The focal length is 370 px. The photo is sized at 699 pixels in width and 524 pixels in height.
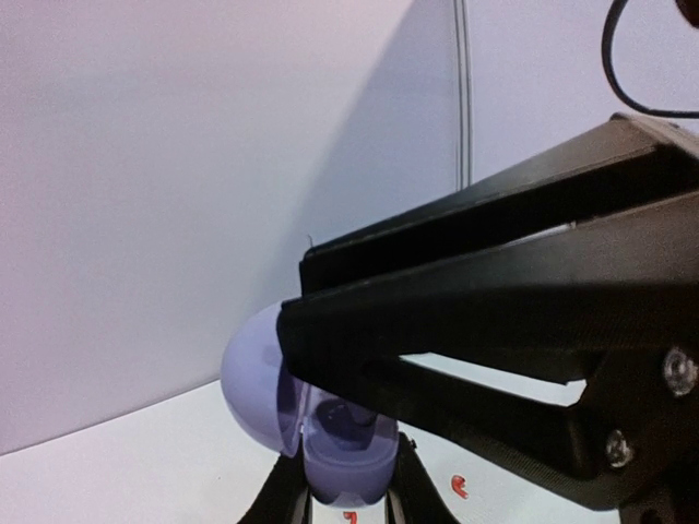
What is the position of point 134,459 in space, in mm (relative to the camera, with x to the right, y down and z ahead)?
(-304, 291, 421)

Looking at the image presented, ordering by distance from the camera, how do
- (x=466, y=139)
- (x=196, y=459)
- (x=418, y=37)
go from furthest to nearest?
(x=466, y=139) → (x=418, y=37) → (x=196, y=459)

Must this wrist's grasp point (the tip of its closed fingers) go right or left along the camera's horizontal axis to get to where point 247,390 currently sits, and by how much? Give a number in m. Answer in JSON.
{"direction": "left", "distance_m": 0.020}

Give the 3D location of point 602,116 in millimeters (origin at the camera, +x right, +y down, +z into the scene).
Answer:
(528, -290, 606)

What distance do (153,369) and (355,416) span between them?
0.58 meters

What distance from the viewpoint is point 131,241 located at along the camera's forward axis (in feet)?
1.55

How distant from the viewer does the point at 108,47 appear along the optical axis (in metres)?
0.38

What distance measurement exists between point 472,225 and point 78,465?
61.8cm

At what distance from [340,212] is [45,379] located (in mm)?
594

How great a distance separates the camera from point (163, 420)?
50.3 centimetres

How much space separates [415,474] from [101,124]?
20.76 inches

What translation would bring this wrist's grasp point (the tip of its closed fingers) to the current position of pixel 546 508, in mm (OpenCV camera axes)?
(235, 243, 232)

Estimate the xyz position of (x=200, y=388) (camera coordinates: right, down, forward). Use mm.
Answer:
(-253, 228, 584)

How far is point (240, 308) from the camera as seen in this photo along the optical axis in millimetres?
614

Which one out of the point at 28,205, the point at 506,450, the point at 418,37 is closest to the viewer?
the point at 506,450

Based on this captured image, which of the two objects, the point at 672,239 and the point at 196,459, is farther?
the point at 196,459

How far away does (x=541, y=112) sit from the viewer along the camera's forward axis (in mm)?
718

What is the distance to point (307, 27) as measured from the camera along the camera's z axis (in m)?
0.55

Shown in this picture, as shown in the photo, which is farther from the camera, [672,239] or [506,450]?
[506,450]

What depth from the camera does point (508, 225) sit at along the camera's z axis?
6.0cm

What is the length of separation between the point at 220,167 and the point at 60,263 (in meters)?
0.28

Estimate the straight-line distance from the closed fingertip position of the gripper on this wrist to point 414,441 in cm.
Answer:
43.2

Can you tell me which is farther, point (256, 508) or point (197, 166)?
point (197, 166)

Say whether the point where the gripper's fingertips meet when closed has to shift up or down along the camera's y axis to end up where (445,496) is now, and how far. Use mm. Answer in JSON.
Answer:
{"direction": "down", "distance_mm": 234}

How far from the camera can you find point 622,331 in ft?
0.11

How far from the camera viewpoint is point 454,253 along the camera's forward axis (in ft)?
0.21

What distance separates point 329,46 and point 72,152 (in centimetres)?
45.5
